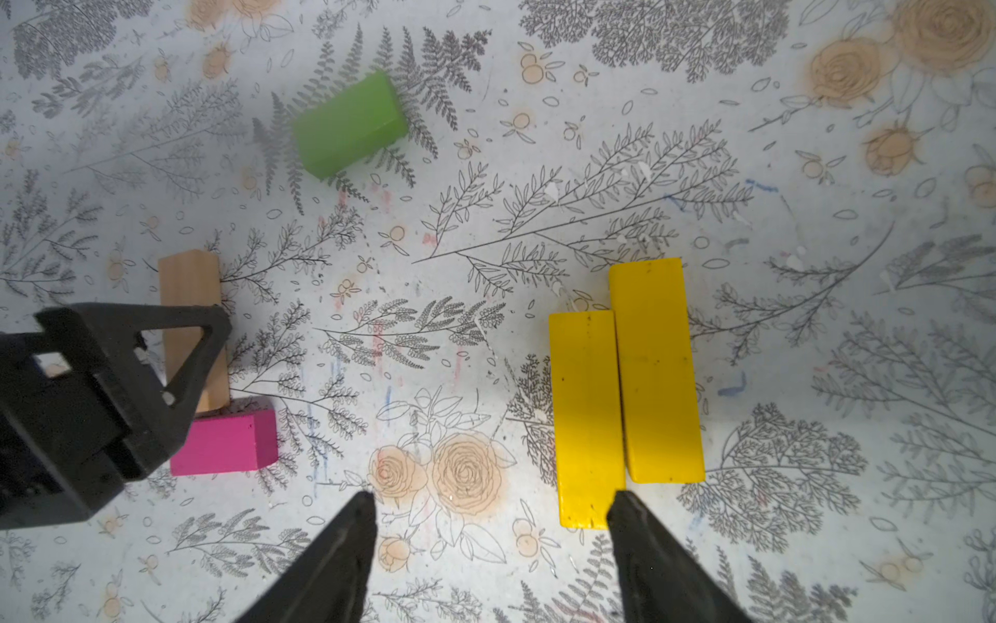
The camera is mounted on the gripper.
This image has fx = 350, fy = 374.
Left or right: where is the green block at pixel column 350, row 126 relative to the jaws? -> That's left.
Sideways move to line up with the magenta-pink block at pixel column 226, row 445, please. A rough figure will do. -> Maybe 0.15 meters to the left.
